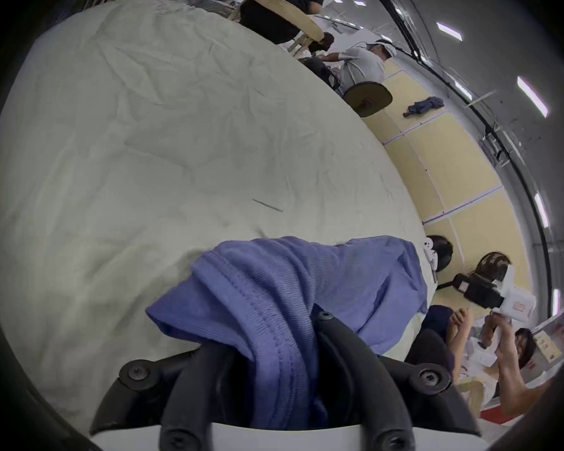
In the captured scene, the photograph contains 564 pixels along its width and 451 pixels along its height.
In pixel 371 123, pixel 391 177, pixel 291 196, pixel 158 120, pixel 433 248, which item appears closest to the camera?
pixel 158 120

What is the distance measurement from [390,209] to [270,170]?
17.01 inches

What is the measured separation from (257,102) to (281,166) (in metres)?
0.115

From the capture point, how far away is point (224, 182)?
5.29 inches

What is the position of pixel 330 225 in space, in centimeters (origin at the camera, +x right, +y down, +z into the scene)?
(5.8, 0.0, 20.9)

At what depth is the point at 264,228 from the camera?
0.144 m

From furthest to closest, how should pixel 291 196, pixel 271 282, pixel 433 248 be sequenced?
pixel 433 248 > pixel 291 196 > pixel 271 282

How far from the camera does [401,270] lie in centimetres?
25.3

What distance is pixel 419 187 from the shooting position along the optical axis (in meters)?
1.356

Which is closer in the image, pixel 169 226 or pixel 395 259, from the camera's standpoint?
pixel 169 226

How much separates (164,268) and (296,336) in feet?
0.258

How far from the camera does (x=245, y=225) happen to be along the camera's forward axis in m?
0.133

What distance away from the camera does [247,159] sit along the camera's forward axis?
15.9cm

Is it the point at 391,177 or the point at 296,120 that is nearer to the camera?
the point at 296,120

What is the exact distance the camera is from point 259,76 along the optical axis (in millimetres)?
256

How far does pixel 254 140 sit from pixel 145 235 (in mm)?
142

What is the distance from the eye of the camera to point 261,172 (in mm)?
165

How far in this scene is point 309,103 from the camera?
36.0 cm

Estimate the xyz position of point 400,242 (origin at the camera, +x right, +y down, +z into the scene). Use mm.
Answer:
(217, 31, 281)

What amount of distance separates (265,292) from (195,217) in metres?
0.070

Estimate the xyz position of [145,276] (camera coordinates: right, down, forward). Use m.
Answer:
(-0.075, 0.027, 0.077)

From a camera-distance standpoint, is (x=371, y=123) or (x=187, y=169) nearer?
(x=187, y=169)

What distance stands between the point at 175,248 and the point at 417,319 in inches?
20.62
